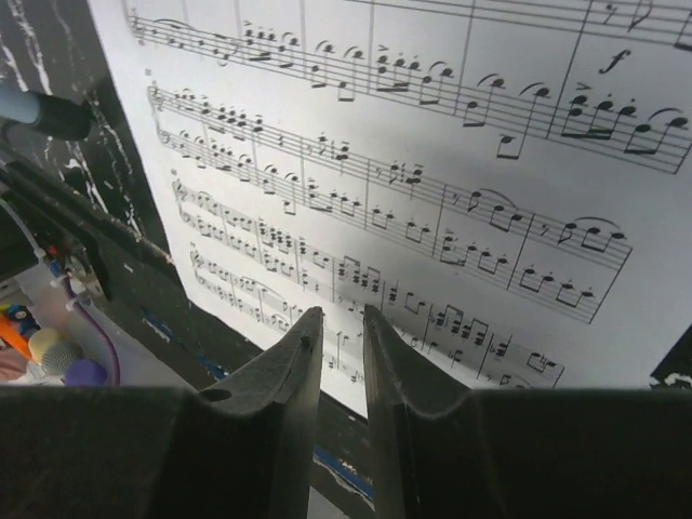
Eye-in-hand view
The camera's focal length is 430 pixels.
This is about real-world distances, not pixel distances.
The direct distance between point (x=457, y=133) and point (x=141, y=149) works out to 16cm.
The direct distance between point (x=474, y=164) and point (x=76, y=189) works out to 27cm.
The direct distance between point (x=175, y=45) and point (x=309, y=146) works out to 6cm.
The photo places point (x=457, y=133) at a depth of 10cm.
The distance between the lens and point (x=577, y=387) is 12cm.
